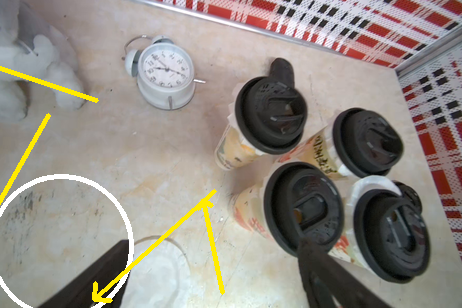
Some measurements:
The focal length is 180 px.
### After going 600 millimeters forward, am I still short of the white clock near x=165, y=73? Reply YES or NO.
NO.

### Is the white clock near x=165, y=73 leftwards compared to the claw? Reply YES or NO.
YES.

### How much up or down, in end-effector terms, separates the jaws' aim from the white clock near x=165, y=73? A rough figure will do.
In the tool frame, the up-or-down offset from the tool line to the white clock near x=165, y=73 is 56 millimeters up.

